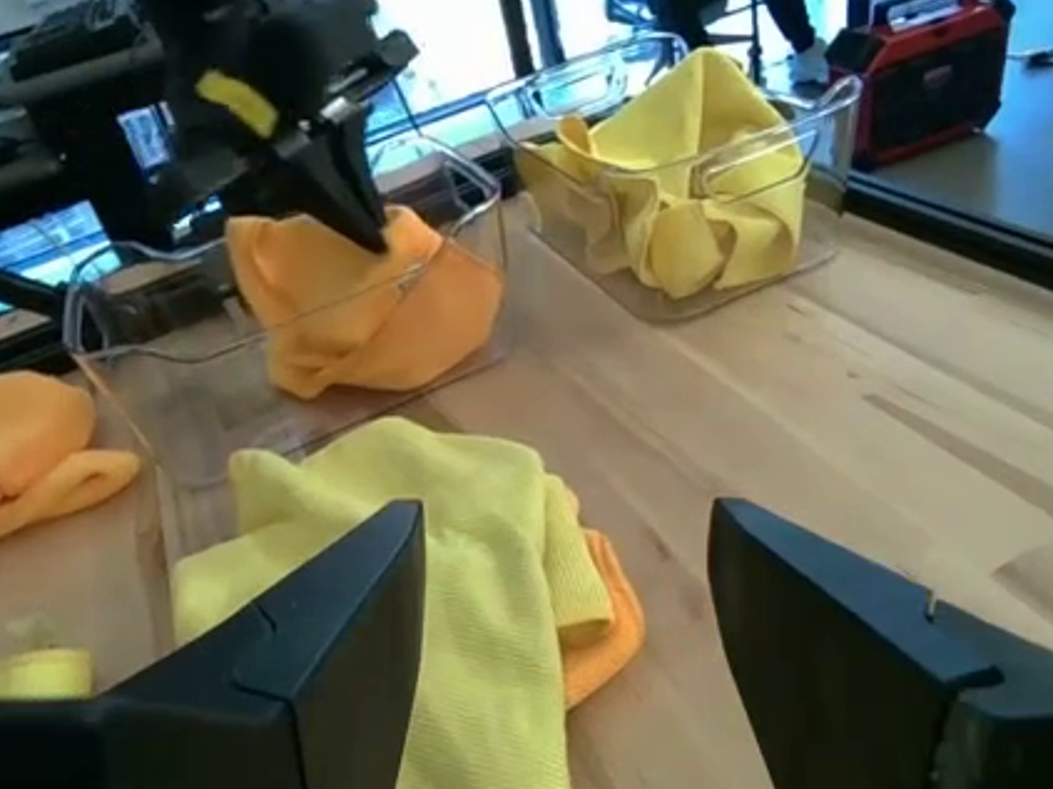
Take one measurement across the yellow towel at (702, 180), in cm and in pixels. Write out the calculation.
Physical size ≈ 13.8 cm
Opposite edges: (588, 237), (789, 137)
Size in pixels = √((789 - 588)² + (237 - 137)²) = 225 px
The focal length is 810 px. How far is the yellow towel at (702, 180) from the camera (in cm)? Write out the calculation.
Depth = focal length · physical size / size in pixels = 810 · 13.8 / 225 = 49.7 cm
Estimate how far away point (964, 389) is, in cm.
40.4
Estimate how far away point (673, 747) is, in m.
0.29
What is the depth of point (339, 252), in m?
0.48
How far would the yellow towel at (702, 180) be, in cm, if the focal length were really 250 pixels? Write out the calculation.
Depth = focal length · physical size / size in pixels = 250 · 13.8 / 225 = 15.3 cm
